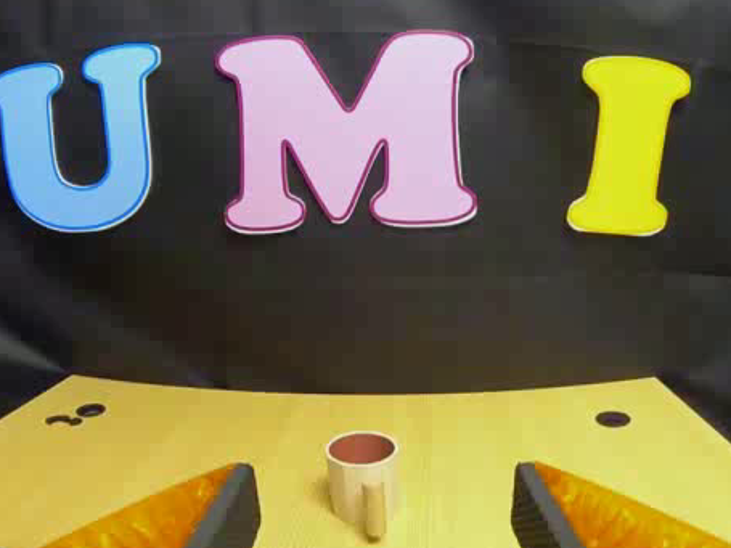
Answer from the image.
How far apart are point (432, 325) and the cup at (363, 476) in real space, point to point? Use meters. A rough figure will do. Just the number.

0.34

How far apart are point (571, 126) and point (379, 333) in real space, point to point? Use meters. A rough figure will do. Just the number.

0.45

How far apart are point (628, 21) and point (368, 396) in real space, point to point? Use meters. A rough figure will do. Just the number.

0.78

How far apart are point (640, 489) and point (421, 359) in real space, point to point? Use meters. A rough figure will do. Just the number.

0.41

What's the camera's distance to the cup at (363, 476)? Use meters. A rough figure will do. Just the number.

0.47

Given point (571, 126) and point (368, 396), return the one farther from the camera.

point (368, 396)

